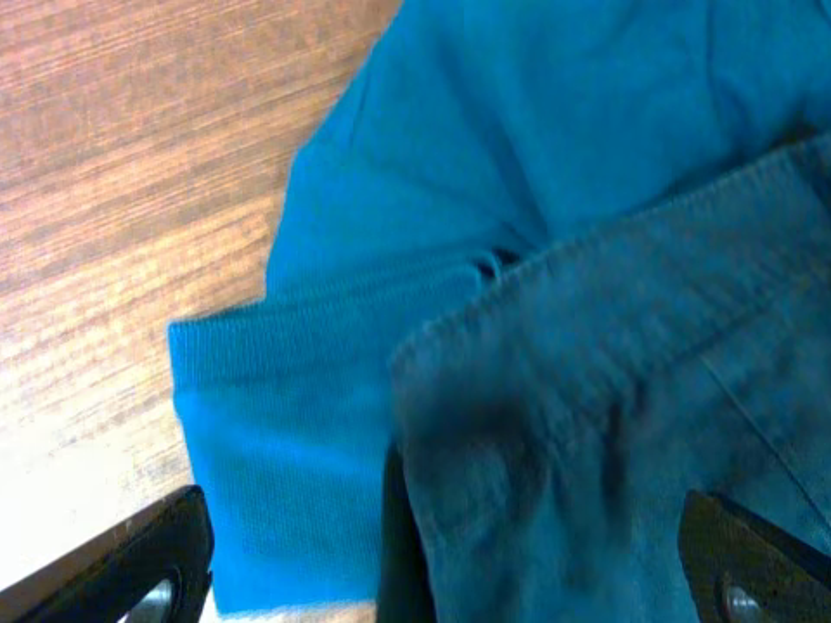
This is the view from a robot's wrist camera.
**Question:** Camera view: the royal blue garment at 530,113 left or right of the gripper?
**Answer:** right

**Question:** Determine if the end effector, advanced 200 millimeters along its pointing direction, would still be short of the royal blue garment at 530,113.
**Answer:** No.

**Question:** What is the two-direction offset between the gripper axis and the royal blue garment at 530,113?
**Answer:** Right: 20 millimeters, up: 55 millimeters.

